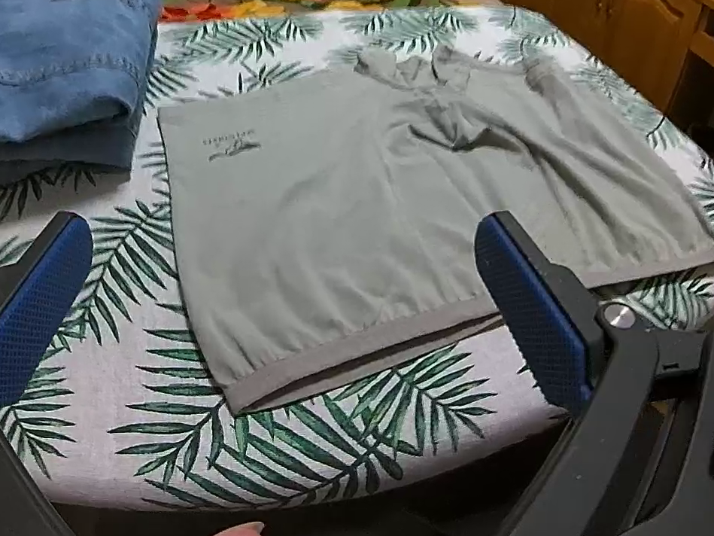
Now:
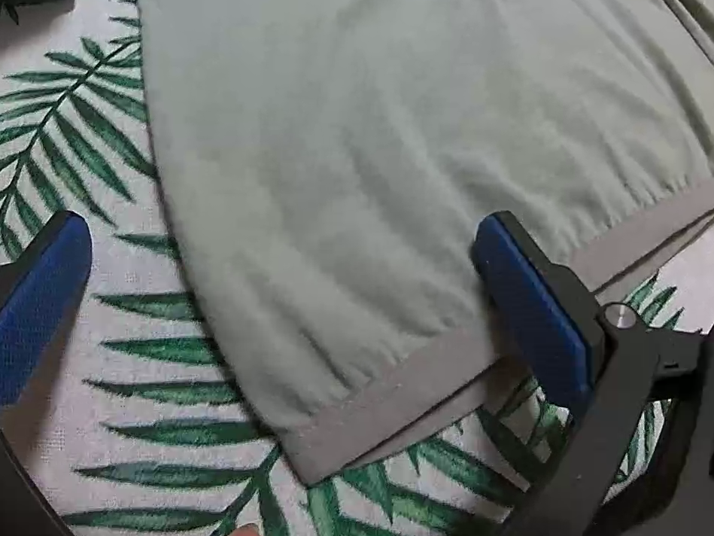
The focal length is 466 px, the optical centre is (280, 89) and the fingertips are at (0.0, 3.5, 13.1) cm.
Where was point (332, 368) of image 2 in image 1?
[248, 360]
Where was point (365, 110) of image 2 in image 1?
[285, 251]
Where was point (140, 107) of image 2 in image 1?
[170, 243]
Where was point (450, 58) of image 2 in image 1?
[343, 221]
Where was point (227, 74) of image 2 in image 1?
[216, 228]
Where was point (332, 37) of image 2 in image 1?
[277, 208]
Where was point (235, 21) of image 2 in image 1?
[223, 197]
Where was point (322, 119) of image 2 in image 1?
[263, 255]
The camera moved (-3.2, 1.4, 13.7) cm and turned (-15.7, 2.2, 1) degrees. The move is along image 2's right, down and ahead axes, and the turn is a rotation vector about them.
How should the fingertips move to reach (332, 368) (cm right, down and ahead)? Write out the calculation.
Same point in image 1: (248, 360)
Lens distortion: too large to triangulate
Depth by eye ≈ 8.8 cm
Right of the camera ≈ 1.1 cm
Down from the camera ≈ 6.1 cm
Offset = (right, down, depth) - fingertips = (1.1, 6.1, 8.8) - (0.0, 3.5, 13.1) = (1.1, 2.6, -4.3) cm
If I closed now, would that point be between the fingertips? maybe
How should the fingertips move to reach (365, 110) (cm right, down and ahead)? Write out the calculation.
Same point in image 1: (285, 251)
Lens distortion: small
Without the rotation = (285, 251) rotated by (15.7, -2.2, -1) degrees = (269, 117)
Shift in x = 269 - 365 = -96 px
Pixels from centre = 269 - 280 = -11 px
Depth = (focal length · move right - pixels from centre · move ahead) / shift = (466 · (-3.2) - (-11) · 13.7) / (-96) = (-1491.2 - (-150.7)) / (-96) = -1340.5 / (-96) = 14.0 cm
Right of the camera = (x - centre x) · depth / focal length = (365 - 280) · 14.0 / 466 = 2.6 cm
Down from the camera = (y - centre y) · depth / focal length = (110 - 89) · 14.0 / 466 = 0.6 cm
Offset = (right, down, depth) - fingertips = (2.6, 0.6, 14.0) - (0.0, 3.5, 13.1) = (2.6, -2.9, 0.9) cm
If I closed now, would that point be between the fingertips? no
